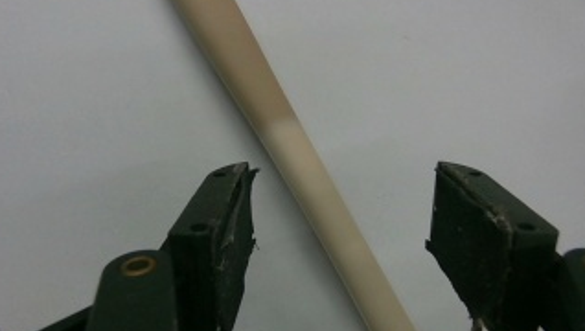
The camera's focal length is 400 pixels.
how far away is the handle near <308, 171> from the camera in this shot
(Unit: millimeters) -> About 143 millimeters from the camera.
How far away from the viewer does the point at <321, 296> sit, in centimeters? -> Its depth is about 13.3 centimeters.
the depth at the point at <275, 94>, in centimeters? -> Depth: 15.3 centimeters.
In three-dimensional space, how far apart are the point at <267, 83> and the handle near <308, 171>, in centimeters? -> Somewhere around 3.9 centimeters.
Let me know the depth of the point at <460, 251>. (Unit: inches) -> The point at <460, 251> sits about 3.4 inches away.
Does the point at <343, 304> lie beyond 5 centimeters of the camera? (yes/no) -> yes
